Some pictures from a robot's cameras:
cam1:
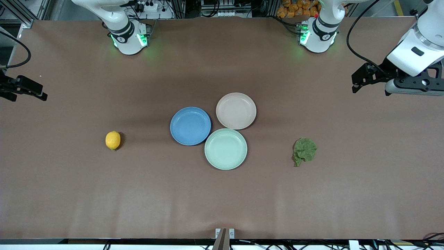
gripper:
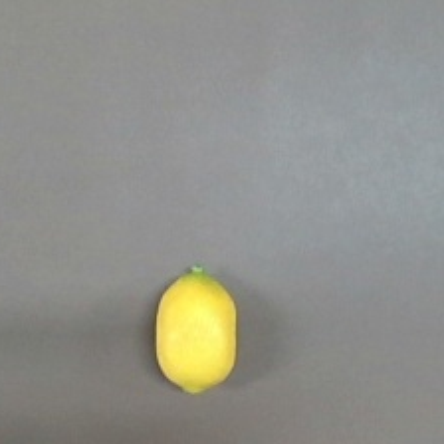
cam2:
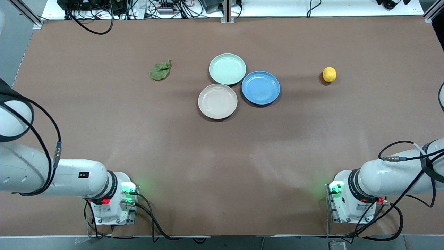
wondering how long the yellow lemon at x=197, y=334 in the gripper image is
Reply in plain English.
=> About 9.2 centimetres.
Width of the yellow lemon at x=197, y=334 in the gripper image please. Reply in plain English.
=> 5.9 centimetres
